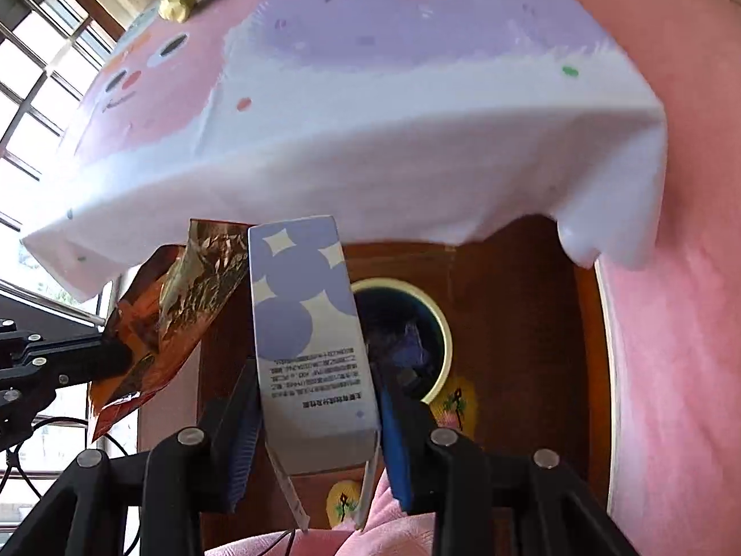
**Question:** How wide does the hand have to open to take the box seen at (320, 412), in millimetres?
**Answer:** 35 mm

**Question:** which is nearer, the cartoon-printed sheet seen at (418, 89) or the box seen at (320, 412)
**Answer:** the box

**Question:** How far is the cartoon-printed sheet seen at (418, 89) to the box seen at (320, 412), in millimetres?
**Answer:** 199 mm

